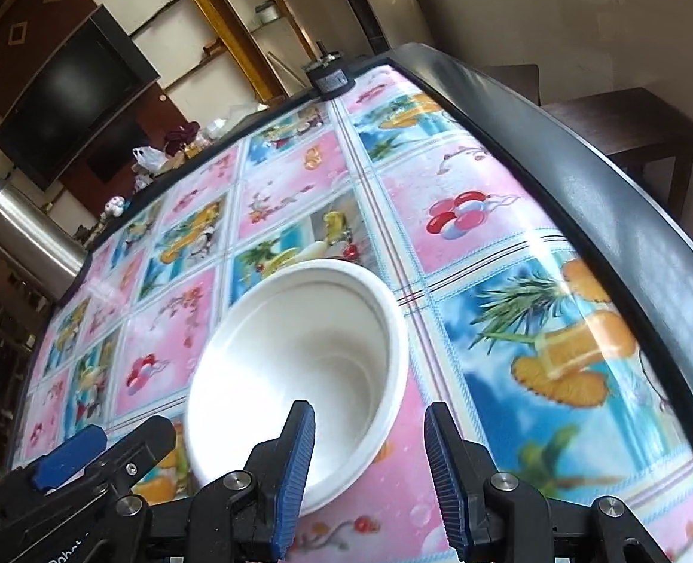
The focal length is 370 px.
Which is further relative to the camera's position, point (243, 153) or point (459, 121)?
point (243, 153)

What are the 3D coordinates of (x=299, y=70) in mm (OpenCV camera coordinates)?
(-292, -1264, 1931)

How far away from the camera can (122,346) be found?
1.112ft

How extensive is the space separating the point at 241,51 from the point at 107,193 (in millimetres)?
1393

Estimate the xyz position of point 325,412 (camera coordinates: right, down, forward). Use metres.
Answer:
(-0.012, 0.070, 0.190)

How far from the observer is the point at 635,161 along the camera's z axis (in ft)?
1.857

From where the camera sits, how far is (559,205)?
0.199 m

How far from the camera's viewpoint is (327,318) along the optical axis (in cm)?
20.1

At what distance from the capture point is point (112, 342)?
0.357m

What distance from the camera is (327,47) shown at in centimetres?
186.0

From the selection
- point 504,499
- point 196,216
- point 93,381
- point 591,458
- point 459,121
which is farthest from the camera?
point 196,216

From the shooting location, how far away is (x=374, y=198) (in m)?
0.281

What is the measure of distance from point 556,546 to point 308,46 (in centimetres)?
225.4

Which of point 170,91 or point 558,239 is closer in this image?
point 558,239

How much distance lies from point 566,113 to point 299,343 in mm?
839

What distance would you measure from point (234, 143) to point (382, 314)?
504 millimetres

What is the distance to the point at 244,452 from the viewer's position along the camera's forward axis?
17.6 centimetres

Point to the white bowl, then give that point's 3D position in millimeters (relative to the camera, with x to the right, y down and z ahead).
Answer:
(307,371), at (-23, 52, 210)
